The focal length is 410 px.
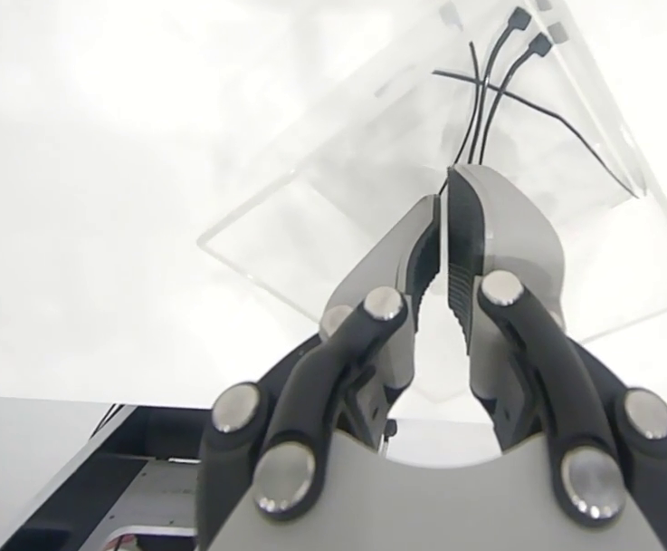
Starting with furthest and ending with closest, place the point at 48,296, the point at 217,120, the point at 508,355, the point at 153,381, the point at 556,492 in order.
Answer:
the point at 153,381 → the point at 48,296 → the point at 217,120 → the point at 508,355 → the point at 556,492

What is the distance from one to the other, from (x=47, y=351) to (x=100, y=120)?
0.142m

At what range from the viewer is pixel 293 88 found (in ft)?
0.379

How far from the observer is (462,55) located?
0.317ft

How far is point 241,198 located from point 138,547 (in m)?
0.734

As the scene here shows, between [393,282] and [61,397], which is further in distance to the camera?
[61,397]

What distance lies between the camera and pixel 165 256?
17.9cm

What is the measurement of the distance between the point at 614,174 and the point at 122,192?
0.549ft

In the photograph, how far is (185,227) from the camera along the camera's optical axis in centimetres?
16.5

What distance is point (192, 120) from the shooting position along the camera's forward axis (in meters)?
0.131

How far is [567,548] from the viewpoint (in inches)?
2.09

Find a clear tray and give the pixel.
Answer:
[647,255]

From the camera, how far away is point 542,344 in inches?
2.89

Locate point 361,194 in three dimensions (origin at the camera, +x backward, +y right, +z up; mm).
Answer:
(-139, 10, 28)

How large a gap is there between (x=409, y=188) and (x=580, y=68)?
0.065 meters

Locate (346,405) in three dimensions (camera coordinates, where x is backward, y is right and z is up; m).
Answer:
(-0.081, 0.003, -0.022)

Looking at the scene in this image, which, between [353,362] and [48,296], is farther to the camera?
[48,296]

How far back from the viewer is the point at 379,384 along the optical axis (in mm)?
90
